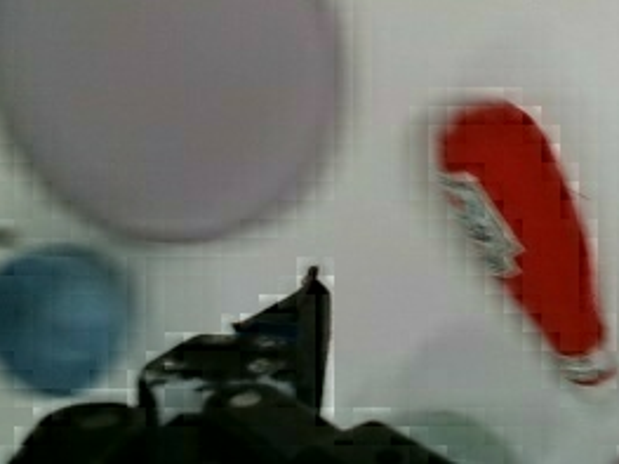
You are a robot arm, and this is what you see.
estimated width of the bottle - 60 mm
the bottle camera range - 437 mm
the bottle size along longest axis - 190 mm
